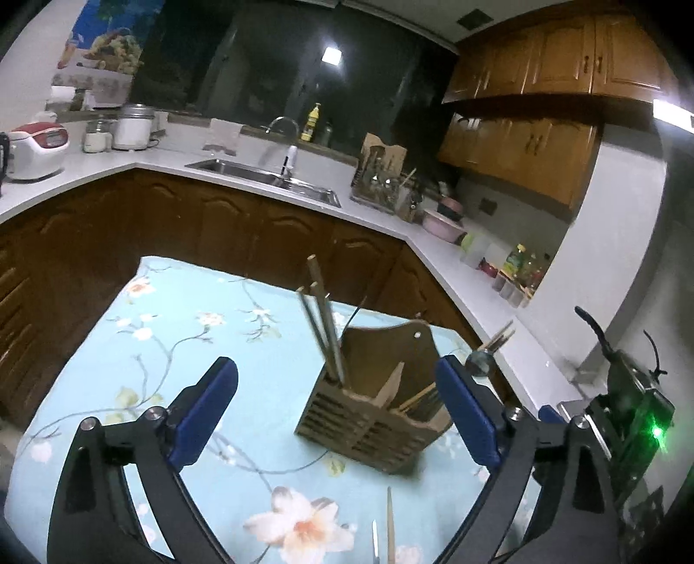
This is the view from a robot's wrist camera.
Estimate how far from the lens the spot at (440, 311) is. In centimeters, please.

About 87.9 cm

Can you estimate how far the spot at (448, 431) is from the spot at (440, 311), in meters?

About 0.555 m

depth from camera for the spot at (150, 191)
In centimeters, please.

About 104.4 cm

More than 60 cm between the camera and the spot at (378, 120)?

Yep

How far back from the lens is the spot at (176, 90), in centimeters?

About 132.2 cm

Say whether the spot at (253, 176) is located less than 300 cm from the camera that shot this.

Yep

